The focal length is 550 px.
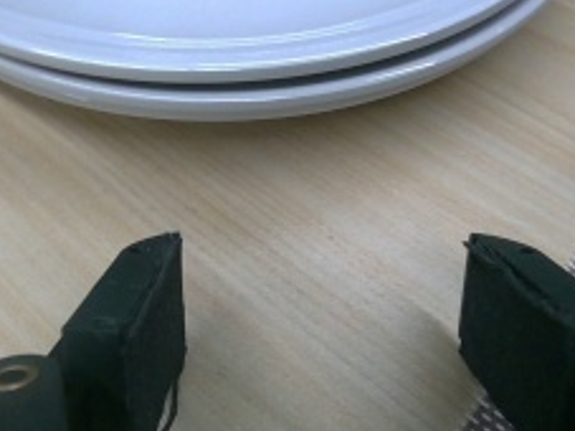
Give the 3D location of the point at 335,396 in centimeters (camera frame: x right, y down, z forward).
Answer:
(0.9, 3.5, 10.4)

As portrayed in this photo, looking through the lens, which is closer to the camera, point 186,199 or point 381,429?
point 381,429

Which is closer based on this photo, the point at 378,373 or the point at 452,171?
the point at 378,373

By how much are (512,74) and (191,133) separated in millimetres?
88

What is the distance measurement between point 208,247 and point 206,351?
0.024 m

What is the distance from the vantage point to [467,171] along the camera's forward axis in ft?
0.440

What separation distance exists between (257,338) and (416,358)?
0.032m

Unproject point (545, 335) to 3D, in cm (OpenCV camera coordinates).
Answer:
(3.3, 1.5, 7.0)

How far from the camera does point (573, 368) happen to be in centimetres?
6.6

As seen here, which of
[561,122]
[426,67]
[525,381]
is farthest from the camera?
[561,122]

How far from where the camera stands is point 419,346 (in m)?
0.110

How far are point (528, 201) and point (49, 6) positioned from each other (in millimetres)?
138

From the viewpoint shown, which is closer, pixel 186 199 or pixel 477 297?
pixel 477 297

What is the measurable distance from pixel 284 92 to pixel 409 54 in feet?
0.096

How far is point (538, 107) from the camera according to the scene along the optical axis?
14.6 cm

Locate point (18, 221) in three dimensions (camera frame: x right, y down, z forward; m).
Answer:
(-0.062, 0.002, 0.126)

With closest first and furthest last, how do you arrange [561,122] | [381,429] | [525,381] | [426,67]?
[525,381], [381,429], [426,67], [561,122]

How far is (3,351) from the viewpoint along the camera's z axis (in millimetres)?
109

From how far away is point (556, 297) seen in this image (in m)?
0.072

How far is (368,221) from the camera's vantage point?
126 millimetres

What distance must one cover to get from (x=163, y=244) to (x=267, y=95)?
0.143 feet

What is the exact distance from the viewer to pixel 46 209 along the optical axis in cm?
12.8

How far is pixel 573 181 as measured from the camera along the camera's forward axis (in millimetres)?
133
